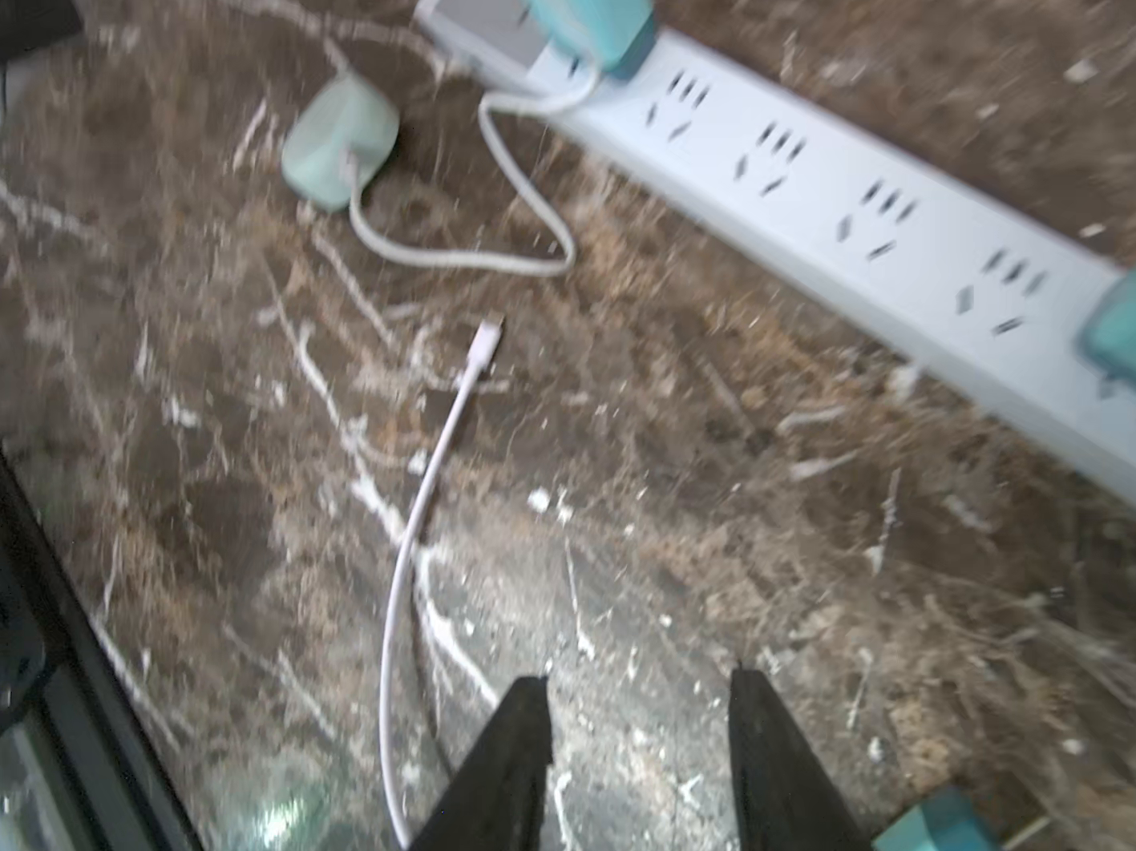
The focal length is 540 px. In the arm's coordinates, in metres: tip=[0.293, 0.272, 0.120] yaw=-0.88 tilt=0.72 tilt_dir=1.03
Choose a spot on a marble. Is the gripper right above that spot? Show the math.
Marble: pixel (717, 494)
Going straight down, the gripper lands at: (722, 607)
Gap right in the image ≈ -0.002 m
Gap up in the image ≈ 0.039 m
Image right, in the arm's axes = (cos(yaw), sin(yaw)) = (cos(-0.88), sin(-0.88)) = (0.637, -0.771)
Image up, in the arm's axes = (-sin(yaw), cos(yaw)) = (0.771, 0.637)
Move = gap right · image right + gap up · image up = -0.002 · (0.637, -0.771) + 0.039 · (0.771, 0.637) = (0.029, 0.026) m
Goal = tip + move = (0.293, 0.272) + (0.029, 0.026) = (0.322, 0.298) m
Distance to move = √(0.029² + 0.026²) = 0.039 m
Lined up (within 0.02 m)? 0.039 ≥ 0.02, so no
